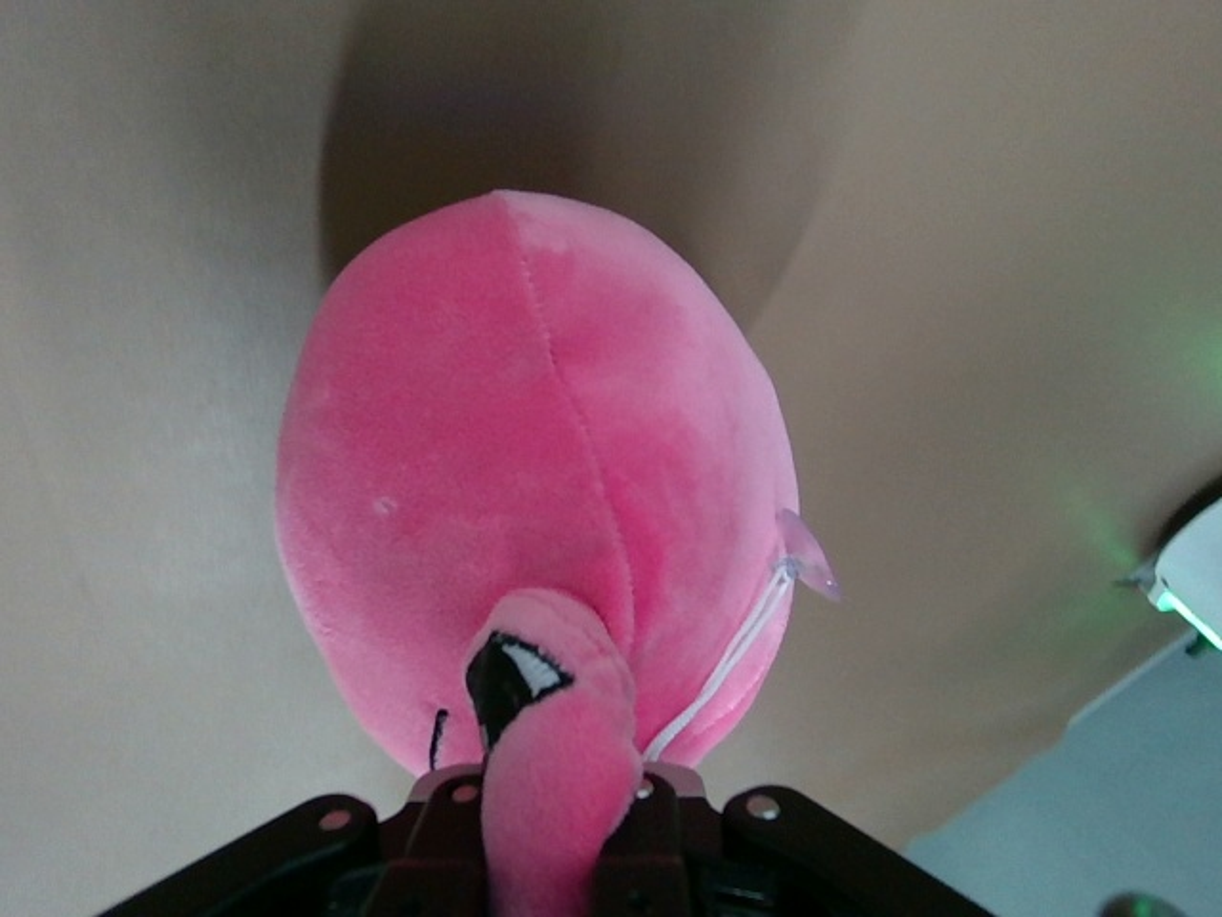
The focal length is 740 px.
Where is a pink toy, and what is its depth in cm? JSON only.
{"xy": [541, 530], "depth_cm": 13.9}
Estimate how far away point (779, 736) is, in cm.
61.2
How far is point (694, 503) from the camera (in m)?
0.145
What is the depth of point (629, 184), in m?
0.238
